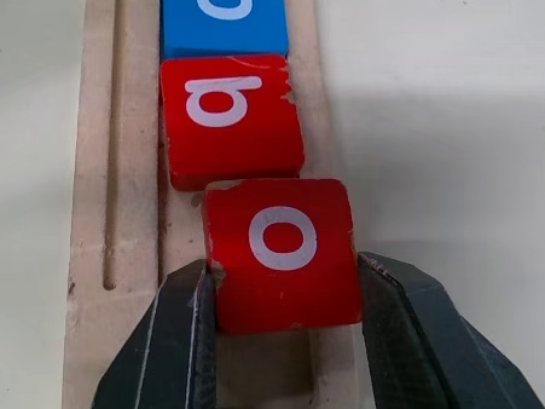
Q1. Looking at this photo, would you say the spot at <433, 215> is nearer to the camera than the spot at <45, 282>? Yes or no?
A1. No.

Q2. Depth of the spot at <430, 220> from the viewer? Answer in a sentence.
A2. Seen from the camera, the spot at <430, 220> lies at a depth of 12.7 cm.

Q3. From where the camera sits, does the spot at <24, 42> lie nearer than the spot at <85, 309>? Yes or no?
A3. No.

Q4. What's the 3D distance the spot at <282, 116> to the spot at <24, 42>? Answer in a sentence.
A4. The estimated distance from the spot at <24, 42> to the spot at <282, 116> is 6.9 cm.

